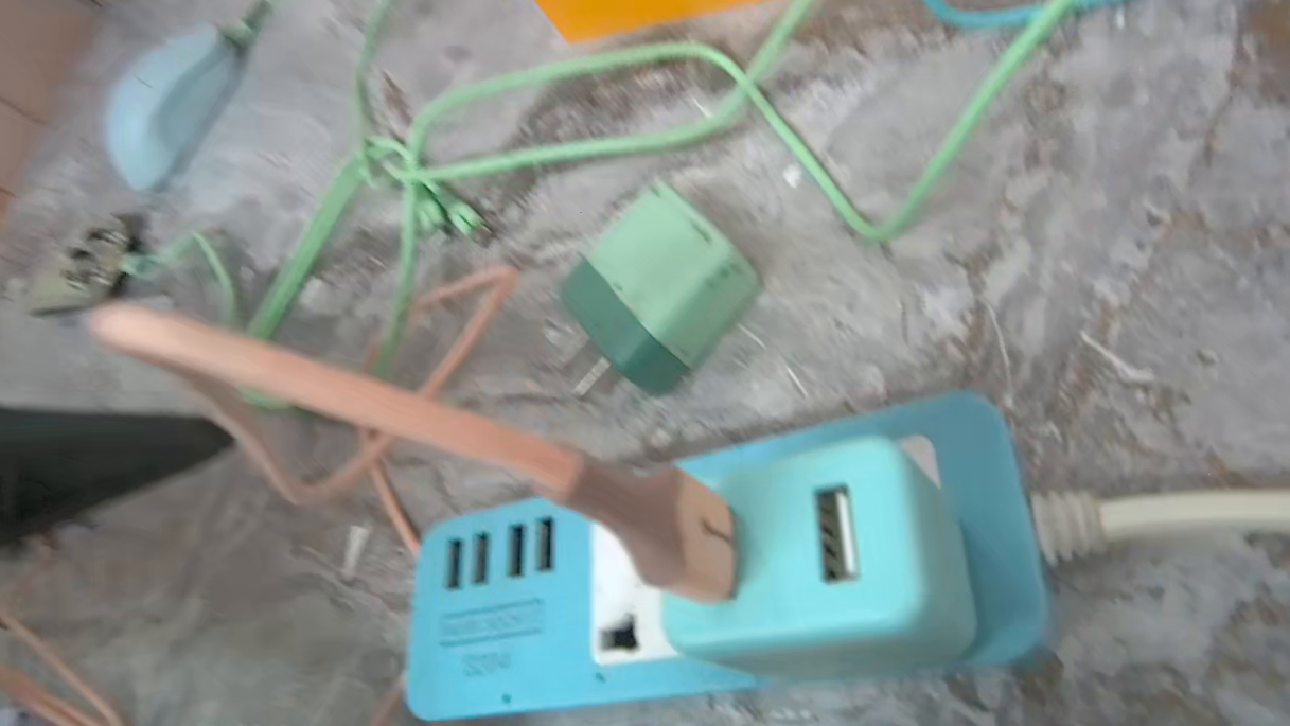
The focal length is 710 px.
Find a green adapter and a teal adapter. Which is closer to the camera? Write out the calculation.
Green adapter: at (660, 288), depth ≈ 19.6 cm
Teal adapter: at (851, 602), depth ≈ 9.9 cm
Comparison: 9.9 < 19.6
Closer: teal adapter
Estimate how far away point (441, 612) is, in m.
0.192
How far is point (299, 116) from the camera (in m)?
0.395
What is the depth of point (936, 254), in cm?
19.0
